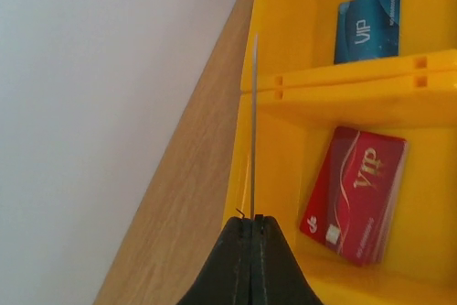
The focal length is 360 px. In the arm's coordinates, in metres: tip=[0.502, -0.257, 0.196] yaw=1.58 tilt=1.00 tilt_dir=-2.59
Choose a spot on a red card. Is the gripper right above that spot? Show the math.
Red card: at (355, 192)
Where the gripper would land: (429, 241)
Error right in the picture: about -0.041 m
Error up in the picture: about 0.032 m
Picture right, in the arm's axes = (cos(yaw), sin(yaw)) = (cos(1.58), sin(1.58)) = (-0.009, 1.000)
Picture up, in the arm's axes = (-sin(yaw), cos(yaw)) = (-1.000, -0.009)
Move = error right * picture right + error up * picture up = -0.041 * (-0.009, 1.000) + 0.032 * (-1.000, -0.009) = (-0.032, -0.041) m
Target = tip + move = (0.502, -0.257) + (-0.032, -0.041) = (0.470, -0.298) m
Length of the move = sqrt((-0.032)^2 + (-0.041)^2) = 0.052 m
Lined up (within 0.02 m)? 0.052 >= 0.02, so no
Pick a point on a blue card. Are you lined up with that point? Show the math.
Blue card: at (368, 27)
Where the gripper would land: (429, 241)
Error right in the picture: about -0.021 m
Error up in the picture: about 0.162 m
Picture right, in the arm's axes = (cos(yaw), sin(yaw)) = (cos(1.58), sin(1.58)) = (-0.009, 1.000)
Picture up, in the arm's axes = (-sin(yaw), cos(yaw)) = (-1.000, -0.009)
Move = error right * picture right + error up * picture up = -0.021 * (-0.009, 1.000) + 0.162 * (-1.000, -0.009) = (-0.162, -0.022) m
Target = tip + move = (0.502, -0.257) + (-0.162, -0.022) = (0.340, -0.279) m
Length of the move = sqrt((-0.162)^2 + (-0.022)^2) = 0.163 m
Lined up (within 0.02 m)? 0.163 >= 0.02, so no
